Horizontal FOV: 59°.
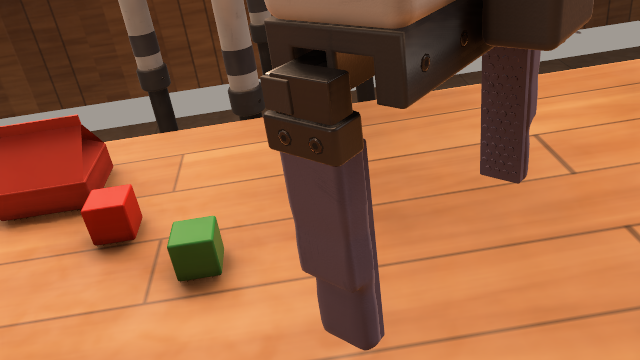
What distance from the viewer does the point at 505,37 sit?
0.513 ft

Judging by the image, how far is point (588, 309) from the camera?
0.31m

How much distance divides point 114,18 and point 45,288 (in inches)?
122.06

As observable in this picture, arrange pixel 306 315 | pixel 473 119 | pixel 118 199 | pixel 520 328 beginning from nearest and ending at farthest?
1. pixel 520 328
2. pixel 306 315
3. pixel 118 199
4. pixel 473 119

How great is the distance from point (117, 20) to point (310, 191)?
3.34m

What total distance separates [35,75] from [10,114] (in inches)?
12.29

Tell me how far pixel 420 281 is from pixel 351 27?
0.760ft

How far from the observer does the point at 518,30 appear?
0.15 metres

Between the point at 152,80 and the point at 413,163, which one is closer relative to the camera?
the point at 413,163

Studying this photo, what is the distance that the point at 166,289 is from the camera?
0.37m

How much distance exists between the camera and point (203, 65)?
333.9 centimetres

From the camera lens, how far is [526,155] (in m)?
0.26

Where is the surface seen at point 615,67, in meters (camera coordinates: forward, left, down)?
(0.588, -0.310, -0.118)

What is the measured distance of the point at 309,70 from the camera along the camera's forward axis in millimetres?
143

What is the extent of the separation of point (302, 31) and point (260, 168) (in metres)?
0.35

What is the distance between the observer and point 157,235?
423mm

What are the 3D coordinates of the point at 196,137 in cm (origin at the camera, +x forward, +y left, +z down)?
(57.0, 12.5, -4.3)

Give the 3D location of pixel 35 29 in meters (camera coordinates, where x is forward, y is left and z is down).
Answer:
(3.149, 1.597, -0.845)

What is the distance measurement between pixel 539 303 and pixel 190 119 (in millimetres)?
2829

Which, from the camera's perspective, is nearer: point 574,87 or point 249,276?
point 249,276

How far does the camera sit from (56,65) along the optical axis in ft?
10.69

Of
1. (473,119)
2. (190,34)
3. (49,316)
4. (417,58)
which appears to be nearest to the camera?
(417,58)
